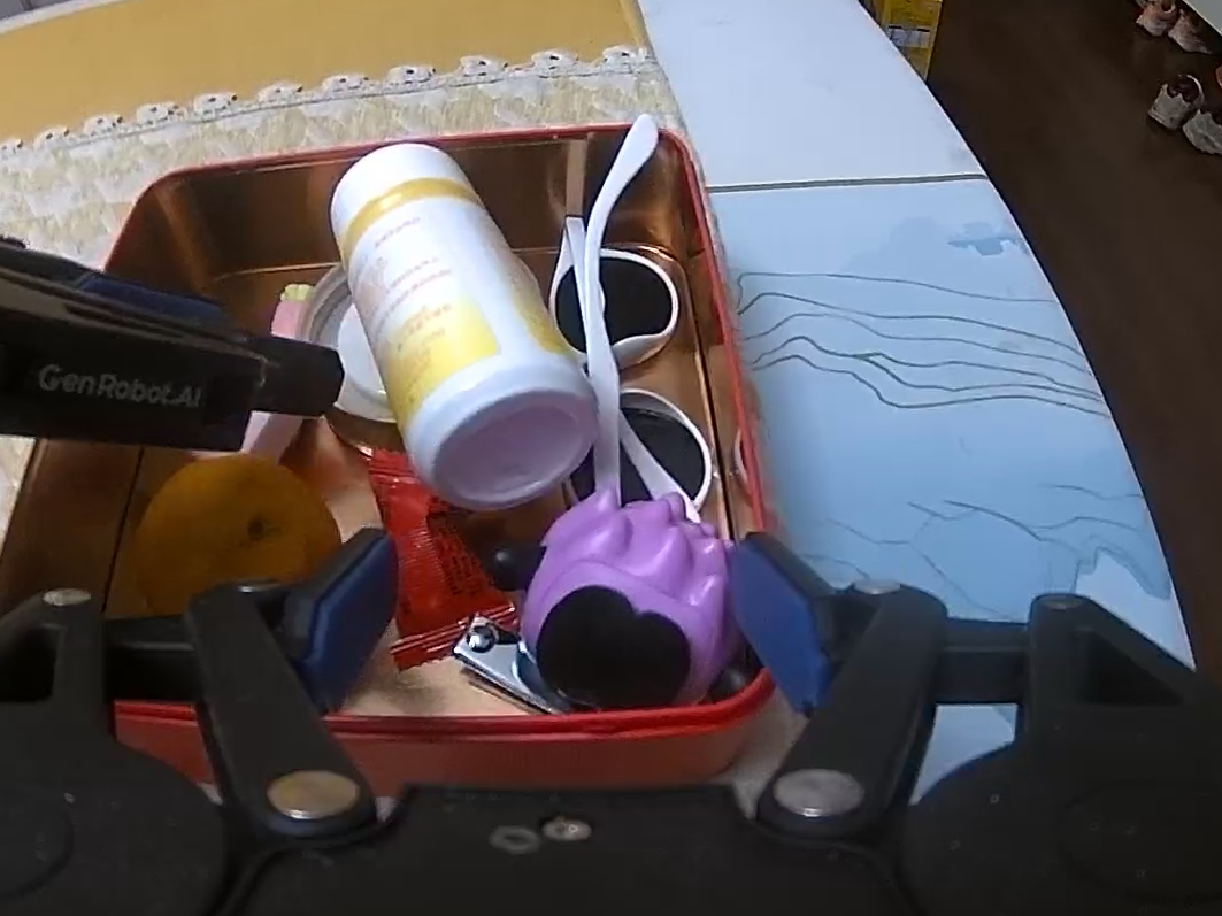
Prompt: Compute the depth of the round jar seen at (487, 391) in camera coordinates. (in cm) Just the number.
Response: 17.8

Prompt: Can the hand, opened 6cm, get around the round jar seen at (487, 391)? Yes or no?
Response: Yes

